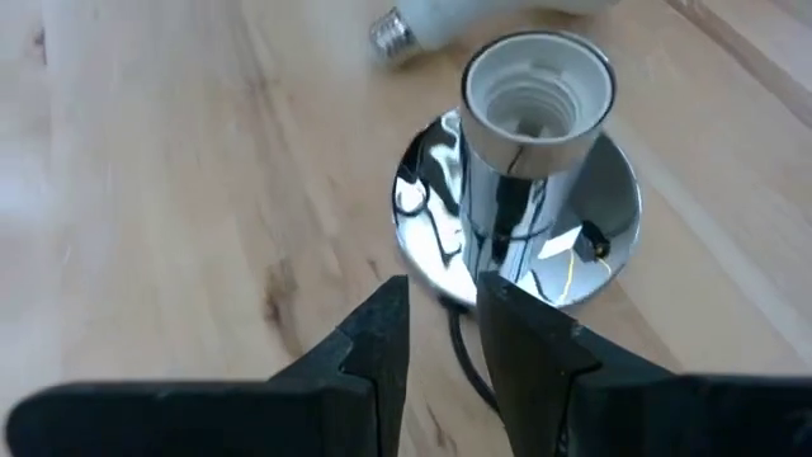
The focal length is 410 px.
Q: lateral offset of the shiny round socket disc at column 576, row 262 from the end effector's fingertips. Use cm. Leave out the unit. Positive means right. +5.4
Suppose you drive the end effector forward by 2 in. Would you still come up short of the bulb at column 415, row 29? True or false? true
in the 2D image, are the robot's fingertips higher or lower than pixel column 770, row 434 higher
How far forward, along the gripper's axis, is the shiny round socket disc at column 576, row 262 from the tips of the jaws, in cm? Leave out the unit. 4.4
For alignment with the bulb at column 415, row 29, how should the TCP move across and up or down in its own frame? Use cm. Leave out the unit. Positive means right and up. (-0.5, +7.7)
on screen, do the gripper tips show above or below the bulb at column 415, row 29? below
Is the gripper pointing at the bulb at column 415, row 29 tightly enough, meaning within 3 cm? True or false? false
